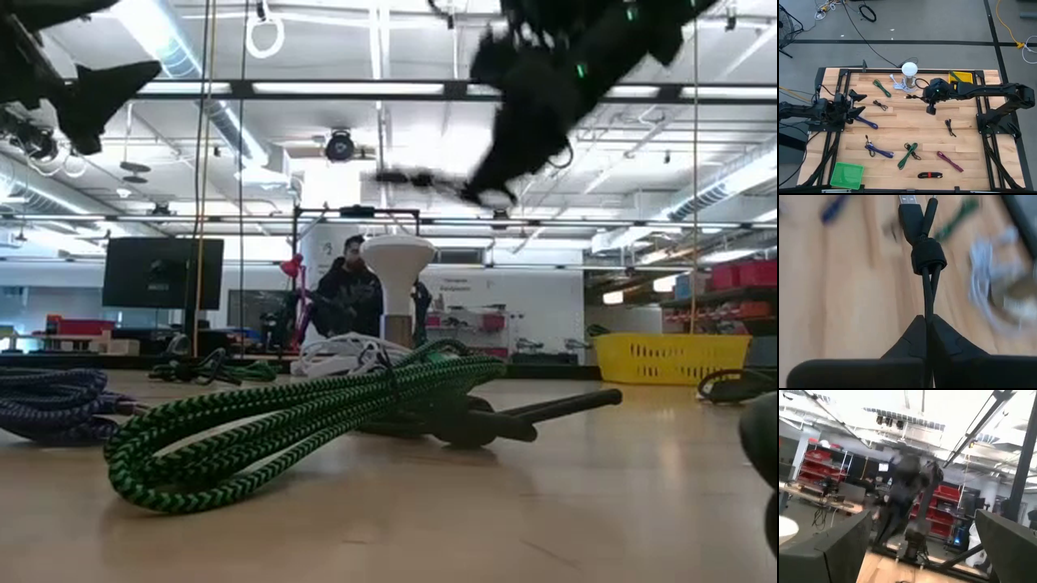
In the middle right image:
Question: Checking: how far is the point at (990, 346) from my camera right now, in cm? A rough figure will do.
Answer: 27 cm

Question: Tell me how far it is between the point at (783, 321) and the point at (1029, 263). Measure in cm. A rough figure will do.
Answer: 44 cm

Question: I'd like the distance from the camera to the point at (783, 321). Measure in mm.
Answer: 258 mm

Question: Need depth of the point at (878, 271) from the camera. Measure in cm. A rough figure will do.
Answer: 30 cm

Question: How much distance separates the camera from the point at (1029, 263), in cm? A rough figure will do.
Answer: 33 cm

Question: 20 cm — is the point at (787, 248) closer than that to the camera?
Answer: no

